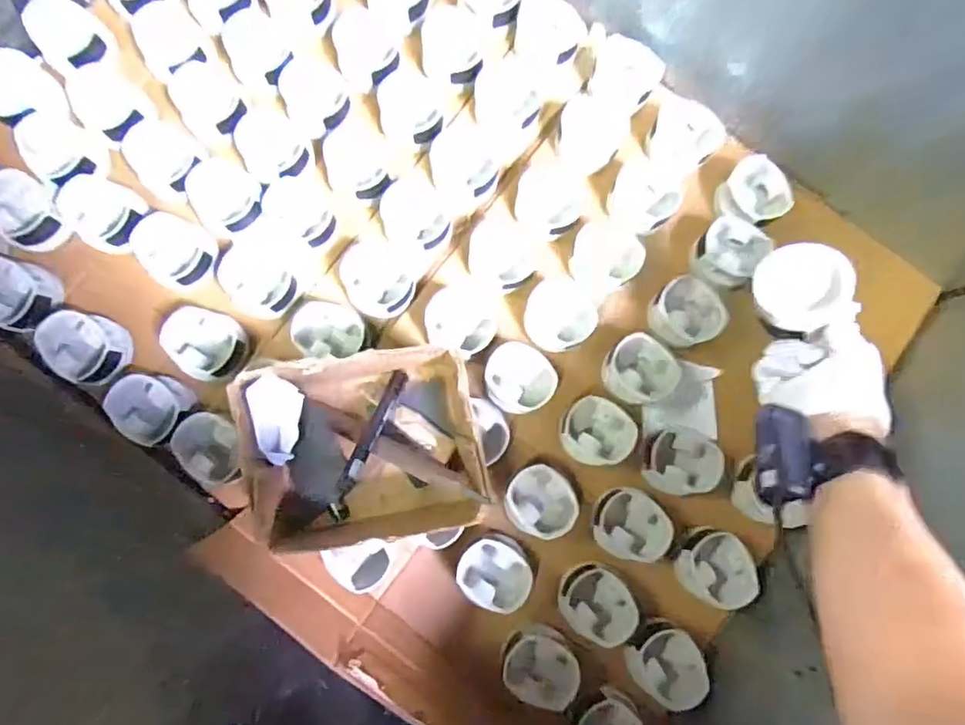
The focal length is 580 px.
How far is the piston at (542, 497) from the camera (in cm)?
64.0
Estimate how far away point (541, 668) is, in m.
0.598
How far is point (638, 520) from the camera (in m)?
0.604
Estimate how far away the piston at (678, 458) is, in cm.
64.3
